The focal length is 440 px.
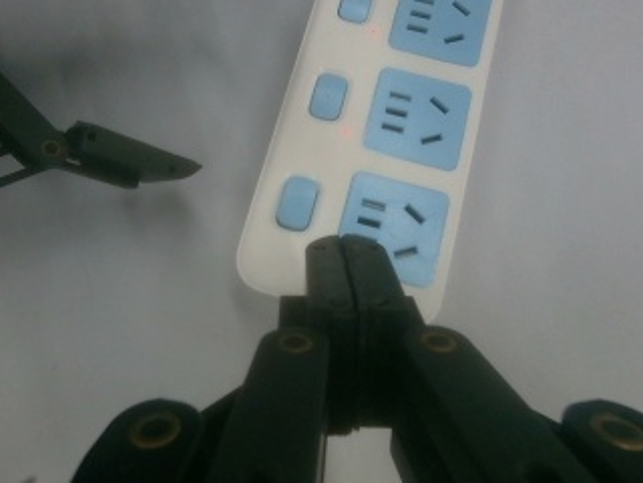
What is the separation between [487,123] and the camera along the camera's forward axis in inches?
7.55

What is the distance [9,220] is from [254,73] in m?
0.121

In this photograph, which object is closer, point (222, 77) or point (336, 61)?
point (336, 61)

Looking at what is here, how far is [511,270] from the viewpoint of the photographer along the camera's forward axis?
0.180 meters

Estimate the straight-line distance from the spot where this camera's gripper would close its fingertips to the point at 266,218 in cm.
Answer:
4.7

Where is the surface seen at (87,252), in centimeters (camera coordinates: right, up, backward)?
(-9.6, -0.5, -17.4)

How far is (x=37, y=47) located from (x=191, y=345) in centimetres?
15.1

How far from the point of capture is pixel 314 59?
16.3cm

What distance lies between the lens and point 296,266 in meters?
0.147

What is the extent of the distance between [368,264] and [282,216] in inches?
2.39

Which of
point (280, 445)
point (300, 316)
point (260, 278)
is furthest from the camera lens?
point (260, 278)

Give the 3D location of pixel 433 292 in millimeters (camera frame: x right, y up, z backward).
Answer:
(37, -17, -147)

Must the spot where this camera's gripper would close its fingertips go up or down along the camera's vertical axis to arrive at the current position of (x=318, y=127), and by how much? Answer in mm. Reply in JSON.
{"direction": "up", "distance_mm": 47}

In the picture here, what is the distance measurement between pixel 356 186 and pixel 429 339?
0.087m

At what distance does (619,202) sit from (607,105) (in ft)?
0.145

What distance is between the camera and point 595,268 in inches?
7.15

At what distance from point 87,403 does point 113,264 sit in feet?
0.177

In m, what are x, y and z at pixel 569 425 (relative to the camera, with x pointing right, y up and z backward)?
(0.032, -0.024, -0.057)

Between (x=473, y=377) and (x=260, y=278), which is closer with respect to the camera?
(x=473, y=377)

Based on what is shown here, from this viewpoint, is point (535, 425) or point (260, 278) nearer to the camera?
point (535, 425)

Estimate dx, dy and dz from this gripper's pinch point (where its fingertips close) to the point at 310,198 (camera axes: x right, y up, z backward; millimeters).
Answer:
(-8, 21, -38)

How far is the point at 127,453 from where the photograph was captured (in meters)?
0.052

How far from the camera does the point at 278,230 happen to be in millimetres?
150

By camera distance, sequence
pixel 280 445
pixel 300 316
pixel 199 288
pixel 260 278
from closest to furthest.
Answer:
pixel 280 445, pixel 300 316, pixel 260 278, pixel 199 288

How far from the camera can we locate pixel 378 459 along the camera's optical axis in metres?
0.164

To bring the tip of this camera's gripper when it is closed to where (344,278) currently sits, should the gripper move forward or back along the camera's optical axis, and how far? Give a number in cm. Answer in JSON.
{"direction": "back", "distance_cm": 2.2}

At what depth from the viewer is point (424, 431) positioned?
63mm
